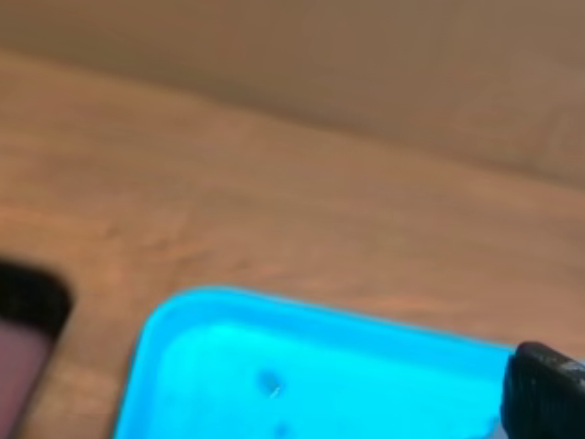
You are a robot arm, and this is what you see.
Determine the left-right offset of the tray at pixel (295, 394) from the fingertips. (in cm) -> right 4.1 centimetres
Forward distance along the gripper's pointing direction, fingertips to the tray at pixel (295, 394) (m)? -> around 0.152 metres
